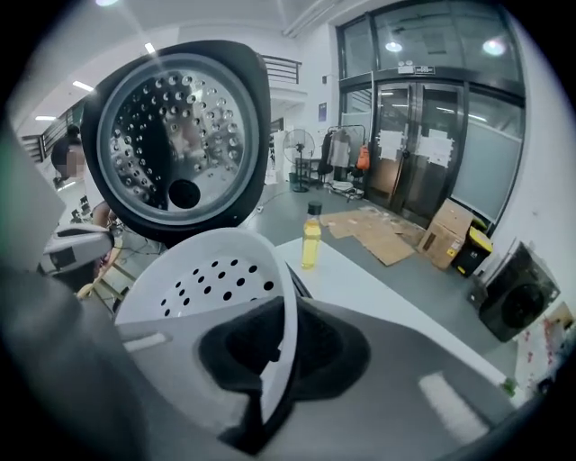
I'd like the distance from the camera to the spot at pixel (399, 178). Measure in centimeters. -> 207.6 cm
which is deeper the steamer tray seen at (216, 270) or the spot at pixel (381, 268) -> the spot at pixel (381, 268)
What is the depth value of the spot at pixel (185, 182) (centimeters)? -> 16.1 cm
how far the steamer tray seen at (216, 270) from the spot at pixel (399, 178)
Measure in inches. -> 121.8 in
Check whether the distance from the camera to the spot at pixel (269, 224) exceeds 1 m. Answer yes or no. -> yes
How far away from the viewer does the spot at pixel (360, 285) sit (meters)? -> 0.376 m
